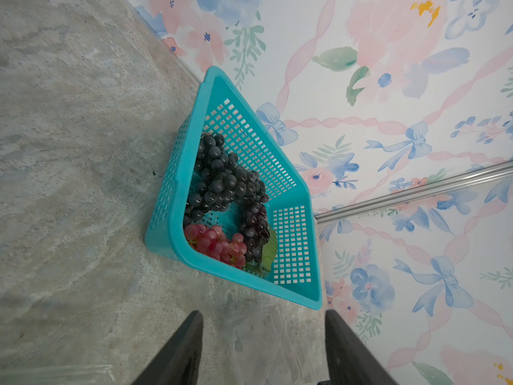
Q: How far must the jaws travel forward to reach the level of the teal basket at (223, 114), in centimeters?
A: About 30.3 cm, forward only.
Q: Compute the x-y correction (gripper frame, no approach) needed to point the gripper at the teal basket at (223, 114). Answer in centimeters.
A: You'd move 6.7 cm left and 4.2 cm up.
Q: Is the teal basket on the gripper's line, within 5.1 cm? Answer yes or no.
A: no
